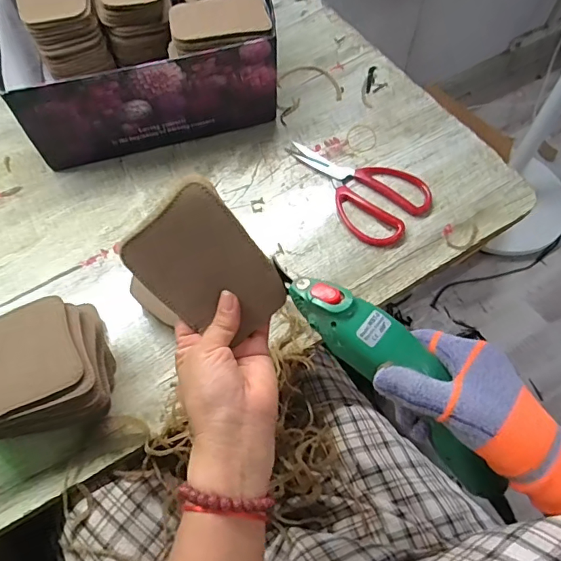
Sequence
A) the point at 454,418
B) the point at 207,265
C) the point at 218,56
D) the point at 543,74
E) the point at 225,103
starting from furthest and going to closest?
the point at 543,74, the point at 225,103, the point at 218,56, the point at 207,265, the point at 454,418

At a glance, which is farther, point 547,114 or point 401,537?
point 547,114

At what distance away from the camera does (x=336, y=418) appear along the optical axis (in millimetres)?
507

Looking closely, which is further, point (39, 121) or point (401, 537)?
point (39, 121)

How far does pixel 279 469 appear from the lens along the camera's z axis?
441mm

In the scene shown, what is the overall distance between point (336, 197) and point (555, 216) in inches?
35.06

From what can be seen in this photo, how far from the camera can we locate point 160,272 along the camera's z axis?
36.0 centimetres

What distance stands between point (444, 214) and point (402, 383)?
0.316 meters

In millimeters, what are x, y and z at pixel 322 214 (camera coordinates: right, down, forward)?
(51, -80, 561)

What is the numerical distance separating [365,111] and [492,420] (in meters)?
0.485

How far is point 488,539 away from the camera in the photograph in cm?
28.0

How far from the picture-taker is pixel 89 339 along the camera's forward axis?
418 mm

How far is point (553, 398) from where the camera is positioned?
100.0 centimetres

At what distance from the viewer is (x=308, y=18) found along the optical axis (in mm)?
760

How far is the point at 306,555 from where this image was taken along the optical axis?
1.298ft

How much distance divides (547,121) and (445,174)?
2.244 feet

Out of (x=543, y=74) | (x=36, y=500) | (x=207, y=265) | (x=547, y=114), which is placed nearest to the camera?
(x=207, y=265)

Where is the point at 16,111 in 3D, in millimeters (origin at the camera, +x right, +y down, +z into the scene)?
(-294, -188, 518)

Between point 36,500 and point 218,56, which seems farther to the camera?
point 218,56

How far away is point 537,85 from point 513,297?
0.785m

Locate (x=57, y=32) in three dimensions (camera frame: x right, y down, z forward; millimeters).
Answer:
(-278, -309, 582)

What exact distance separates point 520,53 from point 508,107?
0.177 m

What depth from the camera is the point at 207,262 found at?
0.356m
